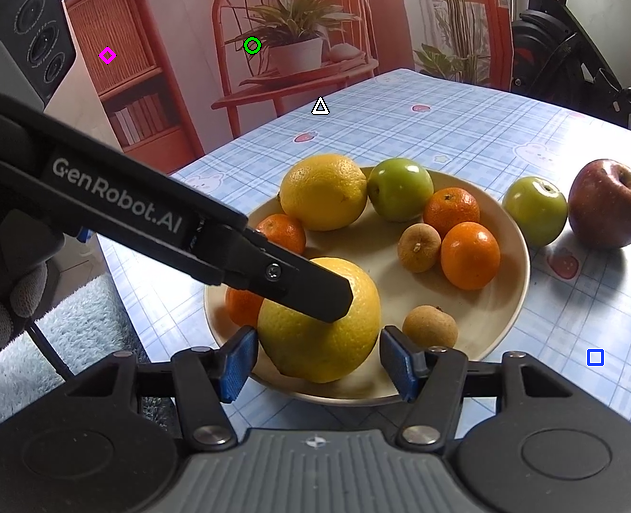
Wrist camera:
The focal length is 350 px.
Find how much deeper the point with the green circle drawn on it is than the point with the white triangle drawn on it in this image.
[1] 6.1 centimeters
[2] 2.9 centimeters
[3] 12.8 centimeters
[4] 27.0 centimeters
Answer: 4
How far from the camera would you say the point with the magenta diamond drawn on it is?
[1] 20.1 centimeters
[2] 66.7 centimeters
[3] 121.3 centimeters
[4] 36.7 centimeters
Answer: 2
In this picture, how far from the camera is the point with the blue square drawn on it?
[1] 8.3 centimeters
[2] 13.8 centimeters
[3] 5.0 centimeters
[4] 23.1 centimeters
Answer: 2
